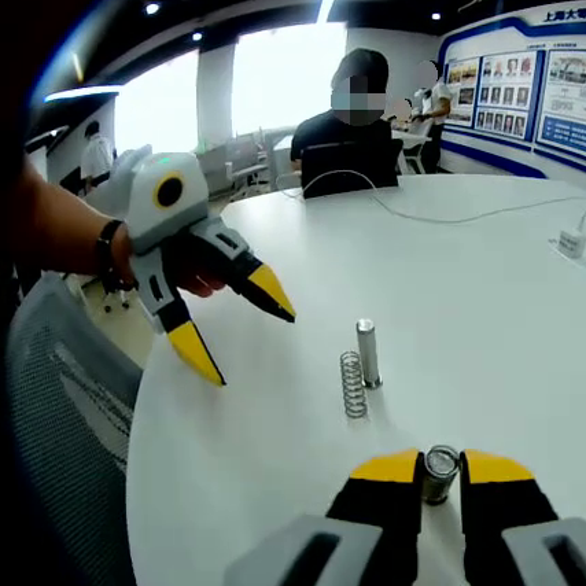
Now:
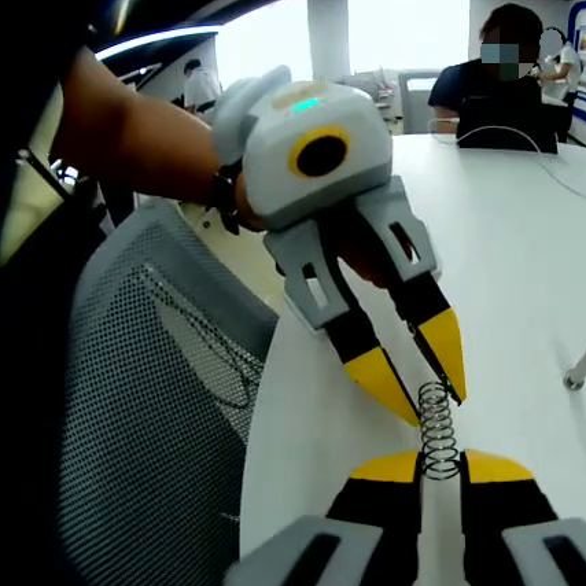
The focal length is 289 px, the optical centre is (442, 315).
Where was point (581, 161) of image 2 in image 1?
[415, 186]
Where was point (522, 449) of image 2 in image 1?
[320, 450]
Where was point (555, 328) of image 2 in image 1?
[355, 338]
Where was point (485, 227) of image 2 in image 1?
[305, 265]
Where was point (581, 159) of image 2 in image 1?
[416, 185]
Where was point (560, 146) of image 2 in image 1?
[401, 178]
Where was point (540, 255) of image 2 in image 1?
[351, 278]
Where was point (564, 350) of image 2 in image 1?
hidden
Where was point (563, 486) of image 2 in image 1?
hidden
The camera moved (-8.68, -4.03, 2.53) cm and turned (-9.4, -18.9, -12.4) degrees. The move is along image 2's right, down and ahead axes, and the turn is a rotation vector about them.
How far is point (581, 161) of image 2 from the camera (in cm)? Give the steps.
Same point in image 1: (415, 186)
Lens distortion: too large to triangulate
Depth by eye: about 53.6 cm
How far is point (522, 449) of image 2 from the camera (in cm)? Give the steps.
Same point in image 1: (320, 450)
Lens distortion: too large to triangulate
Depth by eye: about 16.8 cm
